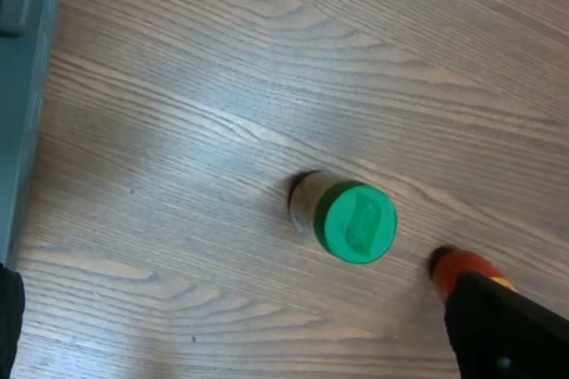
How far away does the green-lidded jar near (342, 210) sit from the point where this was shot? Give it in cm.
36.0 centimetres

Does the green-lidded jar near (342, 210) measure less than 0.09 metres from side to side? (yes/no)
yes

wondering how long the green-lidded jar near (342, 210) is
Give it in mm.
98 millimetres

